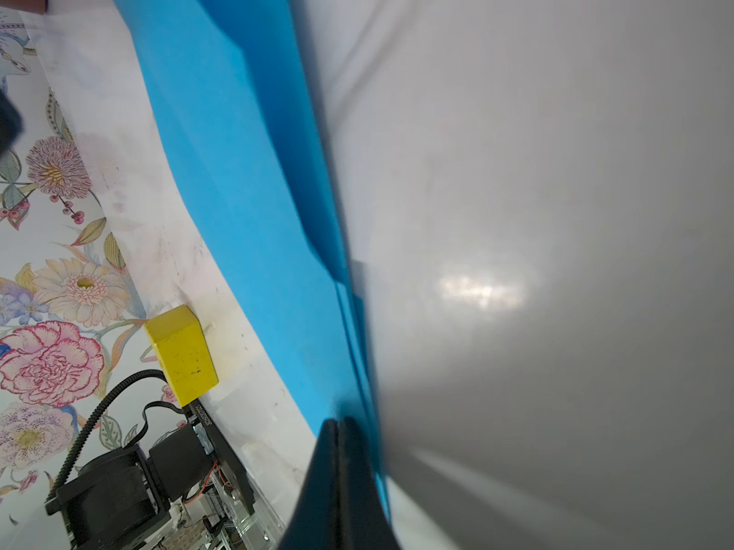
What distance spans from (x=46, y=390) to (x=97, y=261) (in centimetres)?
22.0

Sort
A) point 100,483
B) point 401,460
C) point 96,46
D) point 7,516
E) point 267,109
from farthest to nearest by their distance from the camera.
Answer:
point 7,516 > point 100,483 > point 96,46 > point 401,460 > point 267,109

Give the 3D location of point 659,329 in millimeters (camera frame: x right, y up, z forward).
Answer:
(31, -5, 37)

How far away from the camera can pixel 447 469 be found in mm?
73

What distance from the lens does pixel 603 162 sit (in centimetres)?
3.4

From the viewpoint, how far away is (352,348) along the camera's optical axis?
75mm

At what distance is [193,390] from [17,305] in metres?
0.474

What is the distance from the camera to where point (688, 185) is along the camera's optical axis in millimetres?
31

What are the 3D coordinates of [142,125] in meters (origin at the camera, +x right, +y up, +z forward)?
(-0.110, 0.069, 0.137)

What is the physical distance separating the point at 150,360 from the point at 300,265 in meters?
0.690

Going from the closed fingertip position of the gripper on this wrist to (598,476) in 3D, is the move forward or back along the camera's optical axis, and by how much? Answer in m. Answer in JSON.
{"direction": "back", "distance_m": 0.047}

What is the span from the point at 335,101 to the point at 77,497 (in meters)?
0.428

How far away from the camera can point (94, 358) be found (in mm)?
520

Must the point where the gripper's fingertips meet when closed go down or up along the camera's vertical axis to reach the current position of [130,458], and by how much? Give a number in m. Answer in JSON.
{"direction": "down", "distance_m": 0.147}

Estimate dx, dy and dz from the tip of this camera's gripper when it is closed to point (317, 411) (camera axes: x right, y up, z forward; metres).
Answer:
(-0.007, 0.002, 0.011)

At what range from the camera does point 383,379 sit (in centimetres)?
7.7

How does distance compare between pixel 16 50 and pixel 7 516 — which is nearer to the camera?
pixel 16 50

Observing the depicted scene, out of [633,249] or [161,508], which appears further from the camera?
[161,508]

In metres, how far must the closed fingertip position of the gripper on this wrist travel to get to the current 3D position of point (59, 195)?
0.620

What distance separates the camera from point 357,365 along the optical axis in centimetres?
7.7

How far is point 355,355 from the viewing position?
0.248ft

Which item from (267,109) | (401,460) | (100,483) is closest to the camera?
(267,109)

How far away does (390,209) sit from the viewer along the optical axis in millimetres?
54

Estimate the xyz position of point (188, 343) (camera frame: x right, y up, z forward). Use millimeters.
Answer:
(-125, -45, 204)

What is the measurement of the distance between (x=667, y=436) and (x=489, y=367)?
0.020 metres

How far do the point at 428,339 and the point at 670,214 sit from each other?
38mm

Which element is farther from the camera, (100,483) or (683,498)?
(100,483)
